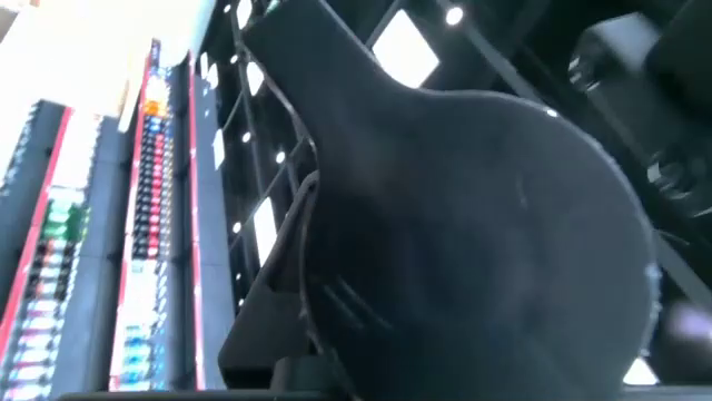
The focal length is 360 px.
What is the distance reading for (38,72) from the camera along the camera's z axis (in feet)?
2.530

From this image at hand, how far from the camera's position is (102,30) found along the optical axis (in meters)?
1.048

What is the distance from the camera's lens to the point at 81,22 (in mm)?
1016
